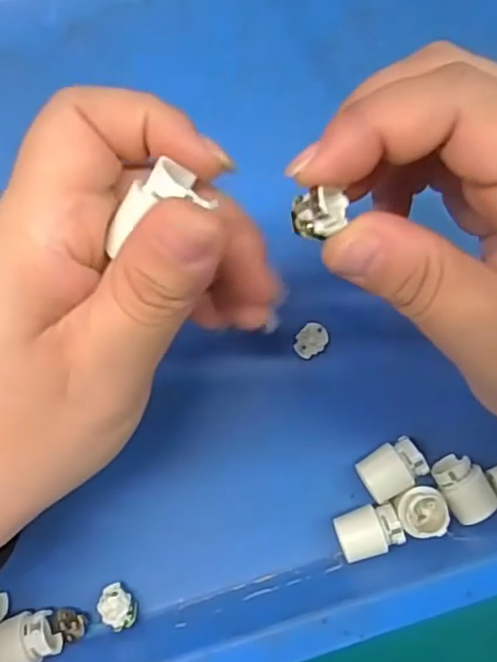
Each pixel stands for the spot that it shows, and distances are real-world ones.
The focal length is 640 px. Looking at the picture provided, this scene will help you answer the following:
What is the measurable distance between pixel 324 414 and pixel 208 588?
9.2 centimetres

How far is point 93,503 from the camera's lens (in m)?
0.277

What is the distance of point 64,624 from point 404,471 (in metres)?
0.159

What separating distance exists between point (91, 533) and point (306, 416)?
0.107 m

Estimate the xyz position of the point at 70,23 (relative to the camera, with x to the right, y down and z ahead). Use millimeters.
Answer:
(-84, -144, 318)

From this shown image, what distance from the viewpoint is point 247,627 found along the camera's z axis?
9.48 inches

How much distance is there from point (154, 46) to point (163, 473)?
0.202 metres

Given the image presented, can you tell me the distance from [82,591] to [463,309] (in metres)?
0.207

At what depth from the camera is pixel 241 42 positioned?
314 millimetres

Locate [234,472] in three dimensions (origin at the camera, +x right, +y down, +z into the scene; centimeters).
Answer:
(-0.6, 6.4, 28.6)

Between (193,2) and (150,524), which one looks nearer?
(150,524)

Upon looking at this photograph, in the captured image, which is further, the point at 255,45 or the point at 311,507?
the point at 255,45

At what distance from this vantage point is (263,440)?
0.287 meters

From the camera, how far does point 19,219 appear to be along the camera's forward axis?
15.5 centimetres

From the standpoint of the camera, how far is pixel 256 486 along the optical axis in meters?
0.285

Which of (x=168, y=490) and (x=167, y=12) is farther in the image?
(x=167, y=12)

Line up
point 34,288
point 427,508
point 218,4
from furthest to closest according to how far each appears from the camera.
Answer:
point 218,4
point 427,508
point 34,288

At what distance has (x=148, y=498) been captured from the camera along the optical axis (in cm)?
28.1

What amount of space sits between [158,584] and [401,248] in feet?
0.631

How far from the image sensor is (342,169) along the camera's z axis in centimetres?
14.9

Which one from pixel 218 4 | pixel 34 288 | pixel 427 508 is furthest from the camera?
pixel 218 4

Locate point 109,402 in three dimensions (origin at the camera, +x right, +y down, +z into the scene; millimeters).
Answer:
(-34, 18, 159)

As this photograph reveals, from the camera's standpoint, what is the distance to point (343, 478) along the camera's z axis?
283mm
